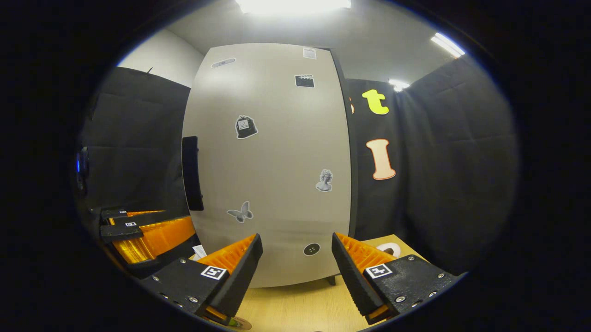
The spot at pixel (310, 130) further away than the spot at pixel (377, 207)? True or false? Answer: False
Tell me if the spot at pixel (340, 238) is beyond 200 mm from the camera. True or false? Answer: False
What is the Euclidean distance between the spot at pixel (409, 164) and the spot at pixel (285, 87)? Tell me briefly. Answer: It comes to 992 mm.
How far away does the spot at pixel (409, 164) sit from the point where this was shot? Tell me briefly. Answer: It's 794 mm away.
